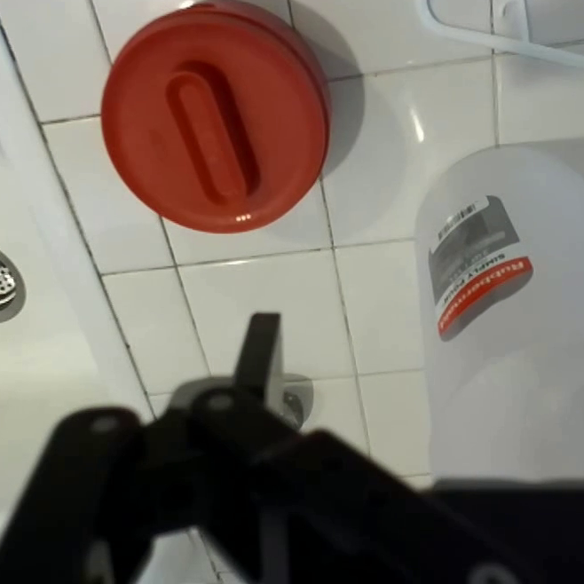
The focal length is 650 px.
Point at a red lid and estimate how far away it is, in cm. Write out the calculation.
Position in the image: (209, 127)
Endpoints: (100, 116), (329, 116)
Size in pixels = 329 - 100 = 229 px
Actual size ≈ 11.8 cm
Depth = focal length * actual size / size in pixels = 650 * 11.8 / 229 = 33.5 cm
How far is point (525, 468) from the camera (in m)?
0.20
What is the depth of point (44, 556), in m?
0.08
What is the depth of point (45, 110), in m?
0.40
